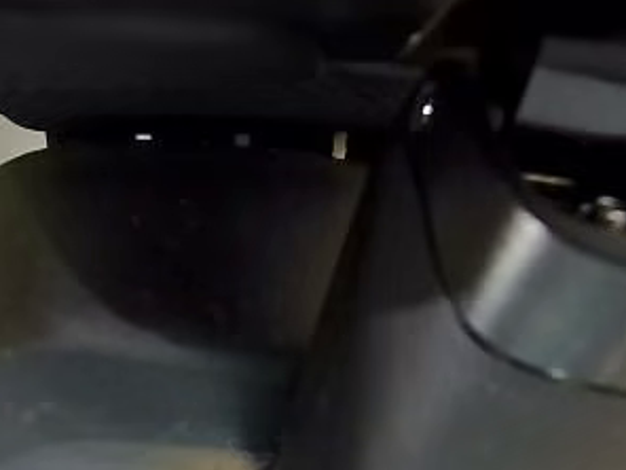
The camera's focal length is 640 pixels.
nearer item, the spot at (445, 176) vs the spot at (123, 174): spot at (445, 176)
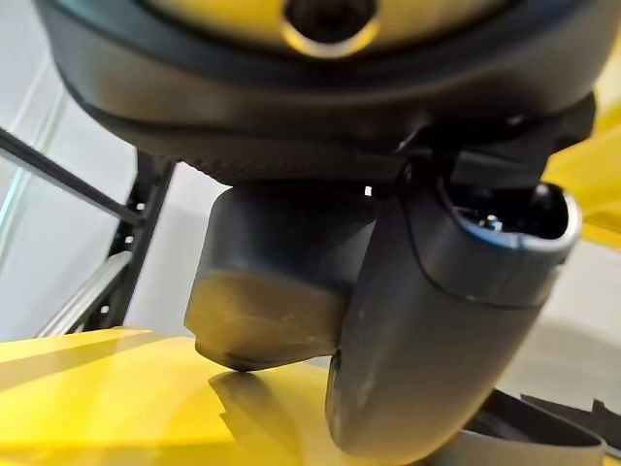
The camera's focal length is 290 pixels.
nearer item, the spot at (416, 423) vs the spot at (464, 144): spot at (464, 144)
